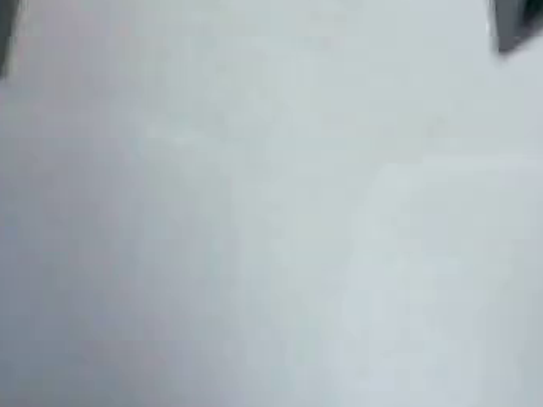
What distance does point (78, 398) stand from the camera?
18.1 centimetres

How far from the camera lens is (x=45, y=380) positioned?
18.0 centimetres

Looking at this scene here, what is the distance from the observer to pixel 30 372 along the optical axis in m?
0.18

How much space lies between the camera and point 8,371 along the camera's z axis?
0.585 ft
